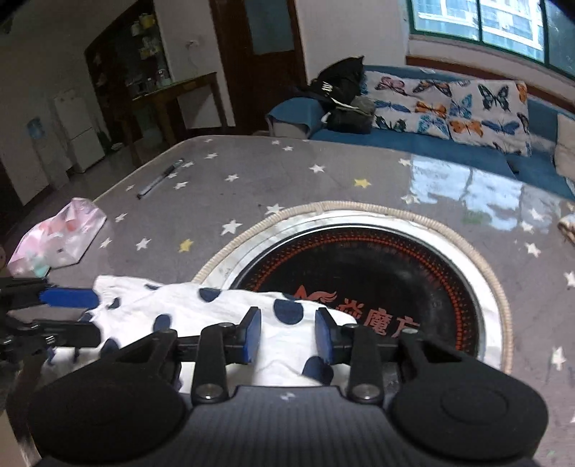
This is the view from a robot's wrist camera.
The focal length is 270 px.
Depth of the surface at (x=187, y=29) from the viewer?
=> The surface at (x=187, y=29) lies at roughly 193.3 centimeters from the camera.
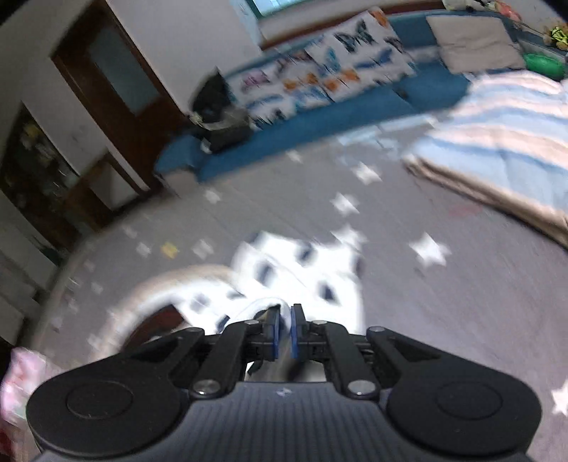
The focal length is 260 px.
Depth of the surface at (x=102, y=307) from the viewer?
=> The surface at (x=102, y=307) lies at roughly 33.5 centimeters from the camera.
